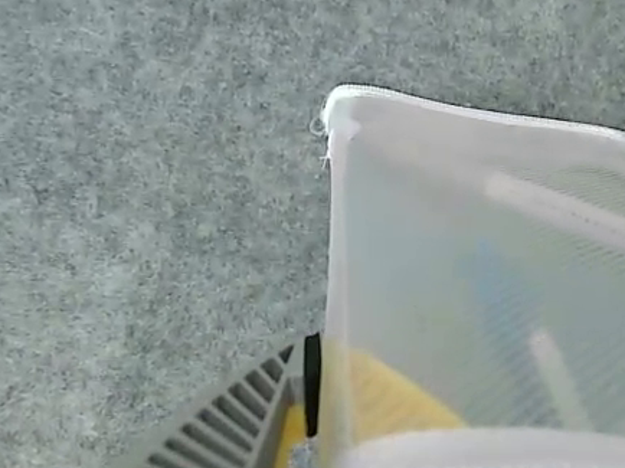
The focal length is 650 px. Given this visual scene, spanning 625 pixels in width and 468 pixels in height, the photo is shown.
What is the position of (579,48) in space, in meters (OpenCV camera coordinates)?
(0.098, -0.068, 0.238)

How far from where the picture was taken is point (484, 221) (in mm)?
181

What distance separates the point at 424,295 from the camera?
17.5 centimetres

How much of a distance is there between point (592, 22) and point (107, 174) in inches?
7.30

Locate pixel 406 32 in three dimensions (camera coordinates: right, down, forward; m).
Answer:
(0.034, -0.072, 0.236)

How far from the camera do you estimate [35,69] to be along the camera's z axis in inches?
9.33

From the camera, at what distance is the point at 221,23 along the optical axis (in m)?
0.234

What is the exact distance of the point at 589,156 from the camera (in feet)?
0.611

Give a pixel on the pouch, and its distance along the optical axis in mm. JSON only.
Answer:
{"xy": [549, 288], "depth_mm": 183}

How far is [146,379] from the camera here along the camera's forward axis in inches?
10.02

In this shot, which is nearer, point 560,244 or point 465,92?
point 560,244

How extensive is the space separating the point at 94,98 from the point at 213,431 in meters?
0.189

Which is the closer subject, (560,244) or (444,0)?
(560,244)

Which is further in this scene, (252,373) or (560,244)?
(560,244)

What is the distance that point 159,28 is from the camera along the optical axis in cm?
23.5

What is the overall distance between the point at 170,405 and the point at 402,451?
200mm

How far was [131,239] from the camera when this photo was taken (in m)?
0.248

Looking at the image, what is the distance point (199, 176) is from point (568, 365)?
0.467 ft
